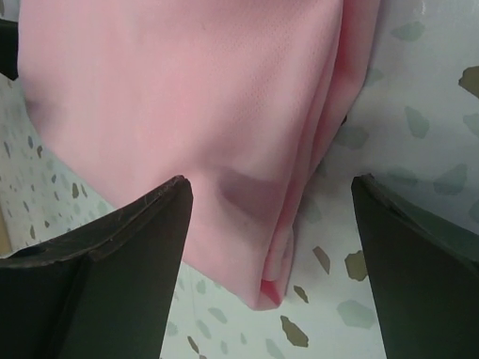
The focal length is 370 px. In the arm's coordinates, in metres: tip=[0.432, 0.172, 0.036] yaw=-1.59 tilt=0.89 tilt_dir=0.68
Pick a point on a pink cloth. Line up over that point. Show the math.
Pink cloth: pixel (197, 39)
Spot straight below the gripper: (271, 183)
Gap right in the image ≈ -0.033 m
Gap up in the image ≈ 0.057 m
Image right, in the arm's axes = (cos(yaw), sin(yaw)) = (cos(-1.59), sin(-1.59)) = (-0.019, -1.000)
Image up, in the arm's axes = (-sin(yaw), cos(yaw)) = (1.000, -0.019)
Move = gap right × image right + gap up × image up = -0.033 × (-0.019, -1.000) + 0.057 × (1.000, -0.019) = (0.058, 0.032) m
Goal = tip + move = (0.432, 0.172) + (0.058, 0.032) = (0.490, 0.204) m
Distance to move = √(0.058² + 0.032²) = 0.066 m
Lined up before moving (within 0.02 m)? 0.066 ≥ 0.02, so no
